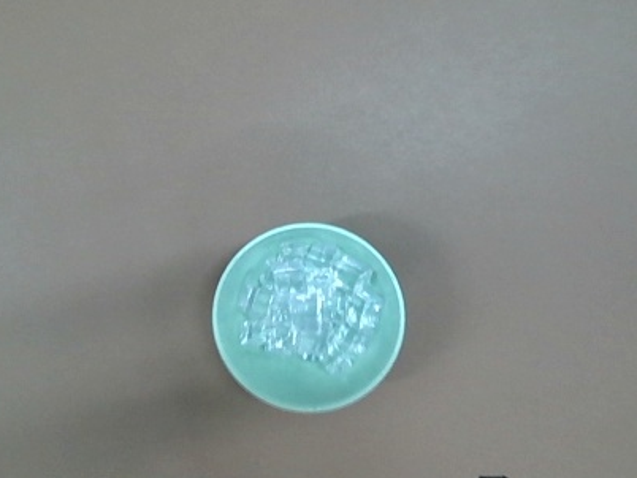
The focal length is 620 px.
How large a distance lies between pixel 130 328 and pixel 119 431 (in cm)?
8.7

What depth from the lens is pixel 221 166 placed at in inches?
18.56

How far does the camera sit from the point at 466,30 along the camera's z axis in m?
0.45

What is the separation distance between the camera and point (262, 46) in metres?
0.46

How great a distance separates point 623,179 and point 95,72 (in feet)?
1.33

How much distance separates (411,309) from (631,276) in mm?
172

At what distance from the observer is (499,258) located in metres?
0.47

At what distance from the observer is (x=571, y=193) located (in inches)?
18.15

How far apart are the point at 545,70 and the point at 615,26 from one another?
0.06 m

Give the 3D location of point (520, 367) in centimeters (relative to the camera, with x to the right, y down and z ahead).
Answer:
(16.0, 10.2, 47.5)

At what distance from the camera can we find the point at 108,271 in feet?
1.58

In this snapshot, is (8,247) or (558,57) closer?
(558,57)

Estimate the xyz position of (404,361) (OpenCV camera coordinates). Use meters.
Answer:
(0.068, 0.097, 0.479)

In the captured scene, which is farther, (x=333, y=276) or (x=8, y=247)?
(x=8, y=247)

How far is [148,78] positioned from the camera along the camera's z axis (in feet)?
1.53

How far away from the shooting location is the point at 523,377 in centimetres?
47.6

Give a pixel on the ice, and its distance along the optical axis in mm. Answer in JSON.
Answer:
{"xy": [308, 312], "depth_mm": 453}
